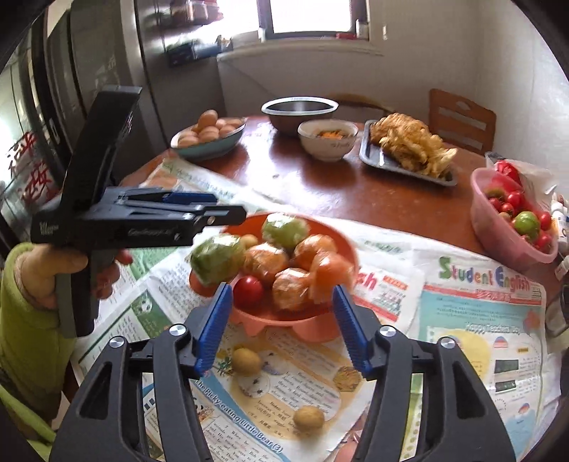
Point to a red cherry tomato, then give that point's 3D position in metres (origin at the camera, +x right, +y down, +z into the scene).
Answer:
[248,291], at (-0.030, 0.051, 0.193)

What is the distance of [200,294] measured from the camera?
0.197 metres

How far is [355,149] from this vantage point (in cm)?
43.6

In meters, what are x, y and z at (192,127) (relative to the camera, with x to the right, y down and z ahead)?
(-0.238, -0.288, 0.500)

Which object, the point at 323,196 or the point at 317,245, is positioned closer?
the point at 317,245

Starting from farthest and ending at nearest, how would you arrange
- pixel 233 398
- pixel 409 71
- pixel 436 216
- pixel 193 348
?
pixel 409 71 > pixel 436 216 > pixel 233 398 > pixel 193 348

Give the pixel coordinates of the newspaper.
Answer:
[479,320]

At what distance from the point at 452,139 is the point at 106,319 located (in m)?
1.414

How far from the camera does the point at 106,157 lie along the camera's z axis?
0.099 metres

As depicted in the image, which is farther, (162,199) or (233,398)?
(162,199)

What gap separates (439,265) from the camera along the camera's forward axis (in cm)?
21.5

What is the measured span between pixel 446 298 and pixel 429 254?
61mm

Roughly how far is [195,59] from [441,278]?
102.3cm

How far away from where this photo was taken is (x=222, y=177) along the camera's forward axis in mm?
365

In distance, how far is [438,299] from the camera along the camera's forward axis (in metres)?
0.189

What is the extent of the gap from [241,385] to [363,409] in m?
0.109

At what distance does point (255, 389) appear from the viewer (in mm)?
153

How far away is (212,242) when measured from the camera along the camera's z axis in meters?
0.184

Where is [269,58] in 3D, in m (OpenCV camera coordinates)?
(-0.069, -0.967, 0.909)
